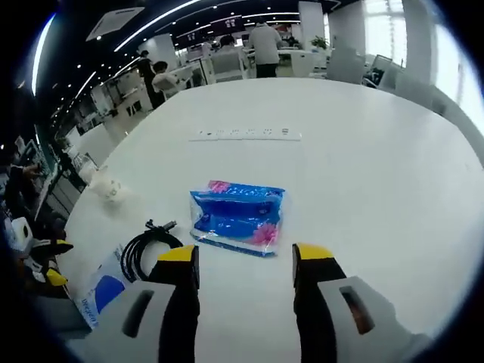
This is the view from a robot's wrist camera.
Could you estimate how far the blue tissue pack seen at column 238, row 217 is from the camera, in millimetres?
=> 207 mm
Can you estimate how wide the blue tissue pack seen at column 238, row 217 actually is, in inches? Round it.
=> 4 in
